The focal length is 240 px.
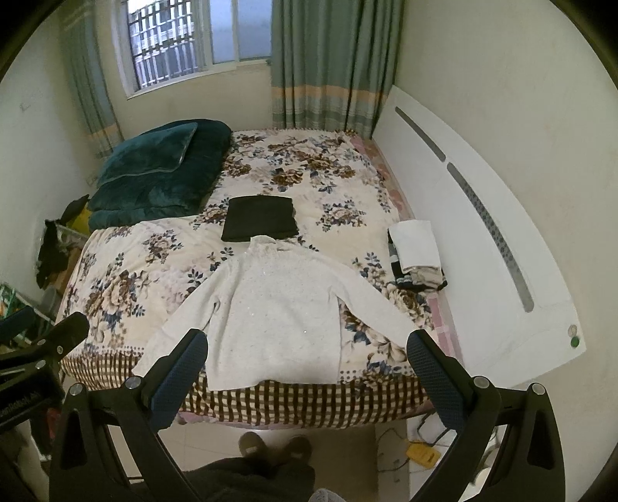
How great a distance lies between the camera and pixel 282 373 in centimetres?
60.0

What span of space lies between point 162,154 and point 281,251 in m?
0.743

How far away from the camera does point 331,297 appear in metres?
0.736

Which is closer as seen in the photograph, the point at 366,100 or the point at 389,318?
the point at 389,318

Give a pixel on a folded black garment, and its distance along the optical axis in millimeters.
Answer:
(260, 223), 872 millimeters

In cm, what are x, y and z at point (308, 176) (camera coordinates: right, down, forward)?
(-0.8, -37.7, 105.5)

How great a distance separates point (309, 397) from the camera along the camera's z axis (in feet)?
1.847

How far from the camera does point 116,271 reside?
747 millimetres

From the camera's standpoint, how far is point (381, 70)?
3.677 ft

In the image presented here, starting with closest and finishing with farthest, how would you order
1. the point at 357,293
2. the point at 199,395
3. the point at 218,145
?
the point at 199,395, the point at 357,293, the point at 218,145

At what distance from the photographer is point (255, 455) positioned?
84.7cm

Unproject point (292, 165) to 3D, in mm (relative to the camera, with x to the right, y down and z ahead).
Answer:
(-88, -459, 1106)

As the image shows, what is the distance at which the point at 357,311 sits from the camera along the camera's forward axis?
71.9cm

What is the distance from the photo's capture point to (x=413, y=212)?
39.84 inches

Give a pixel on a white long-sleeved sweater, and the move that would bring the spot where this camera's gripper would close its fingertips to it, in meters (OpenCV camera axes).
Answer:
(278, 313), offset (-0.096, 0.135, 0.565)

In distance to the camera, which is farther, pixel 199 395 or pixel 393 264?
pixel 393 264

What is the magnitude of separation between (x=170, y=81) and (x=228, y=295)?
159.0 cm

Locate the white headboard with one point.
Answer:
(483, 232)

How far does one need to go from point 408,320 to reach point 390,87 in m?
1.470

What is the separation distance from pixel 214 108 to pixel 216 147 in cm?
62.5
